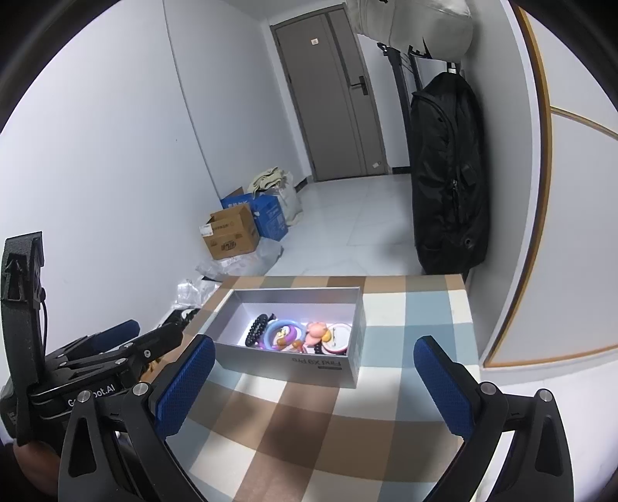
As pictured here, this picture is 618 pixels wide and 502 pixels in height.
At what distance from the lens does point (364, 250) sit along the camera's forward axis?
124.1 cm

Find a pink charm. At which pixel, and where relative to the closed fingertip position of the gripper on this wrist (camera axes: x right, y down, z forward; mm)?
[318,331], offset (1, 39, 147)

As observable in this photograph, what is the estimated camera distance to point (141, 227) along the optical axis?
894 mm

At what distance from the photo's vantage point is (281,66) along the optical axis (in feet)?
5.990

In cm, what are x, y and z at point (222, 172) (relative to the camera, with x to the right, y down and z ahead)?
(-61.6, -62.9, 140.1)

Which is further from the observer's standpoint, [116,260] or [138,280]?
[138,280]

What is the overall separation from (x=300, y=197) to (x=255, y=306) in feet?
6.744

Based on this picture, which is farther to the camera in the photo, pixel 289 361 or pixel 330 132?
pixel 330 132

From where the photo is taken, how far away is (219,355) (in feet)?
0.871

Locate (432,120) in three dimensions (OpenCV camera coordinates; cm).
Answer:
(20.4, -25.9, 32.4)

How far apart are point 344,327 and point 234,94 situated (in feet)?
6.253

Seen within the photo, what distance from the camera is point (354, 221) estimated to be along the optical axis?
5.108ft

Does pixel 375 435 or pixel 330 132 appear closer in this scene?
pixel 375 435

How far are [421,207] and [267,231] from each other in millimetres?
1103

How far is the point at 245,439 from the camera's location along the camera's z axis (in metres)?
0.198

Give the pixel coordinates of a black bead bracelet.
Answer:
(256,329)

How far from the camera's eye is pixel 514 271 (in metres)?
0.288

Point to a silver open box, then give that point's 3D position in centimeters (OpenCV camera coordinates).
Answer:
(294, 365), at (-2.2, 9.8, 22.6)

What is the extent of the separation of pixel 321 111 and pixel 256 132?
844mm

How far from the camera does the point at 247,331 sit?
13.40 inches
